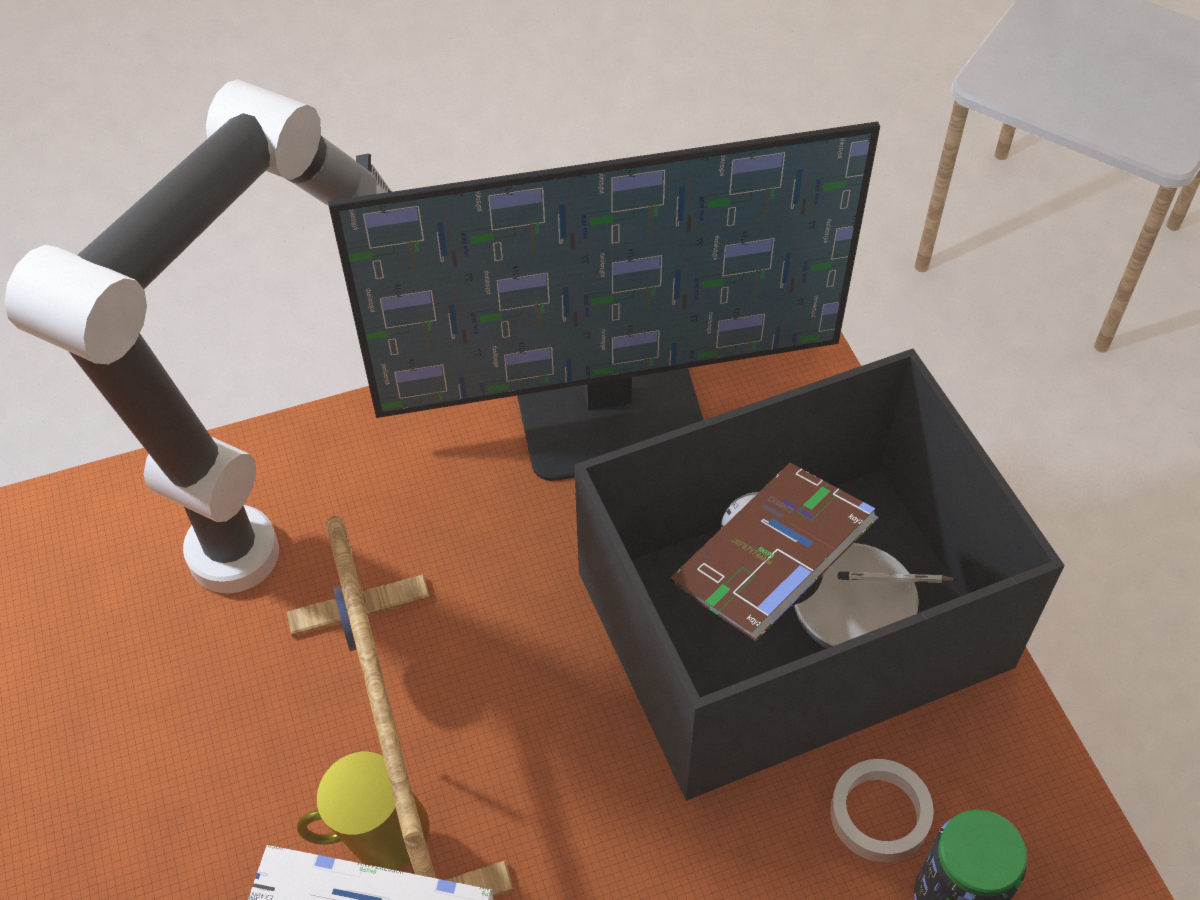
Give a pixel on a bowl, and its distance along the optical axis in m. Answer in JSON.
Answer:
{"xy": [857, 598], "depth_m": 1.667}

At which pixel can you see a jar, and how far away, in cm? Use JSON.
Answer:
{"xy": [973, 860], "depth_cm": 135.6}

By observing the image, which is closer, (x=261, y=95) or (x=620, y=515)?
(x=261, y=95)

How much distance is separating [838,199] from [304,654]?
774 millimetres

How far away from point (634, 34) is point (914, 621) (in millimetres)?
2256

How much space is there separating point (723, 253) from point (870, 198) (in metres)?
1.517

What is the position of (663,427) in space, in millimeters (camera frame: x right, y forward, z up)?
(78, 1806, 28)

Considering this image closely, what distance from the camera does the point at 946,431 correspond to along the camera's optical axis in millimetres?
1574

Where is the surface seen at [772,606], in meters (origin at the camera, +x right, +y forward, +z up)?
(0.168, 1.428, -0.152)

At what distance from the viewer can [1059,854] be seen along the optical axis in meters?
1.499

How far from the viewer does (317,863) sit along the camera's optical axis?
1.187 m

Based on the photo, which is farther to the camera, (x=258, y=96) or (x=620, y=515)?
(x=620, y=515)

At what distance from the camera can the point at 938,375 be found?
2.772 m

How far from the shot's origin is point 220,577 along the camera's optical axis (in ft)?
5.446

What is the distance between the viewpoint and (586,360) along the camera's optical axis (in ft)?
5.663

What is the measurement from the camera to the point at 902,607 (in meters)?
1.637

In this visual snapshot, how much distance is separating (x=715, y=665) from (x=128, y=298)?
741 mm

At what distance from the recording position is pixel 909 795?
1534mm

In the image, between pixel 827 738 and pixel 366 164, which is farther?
pixel 366 164
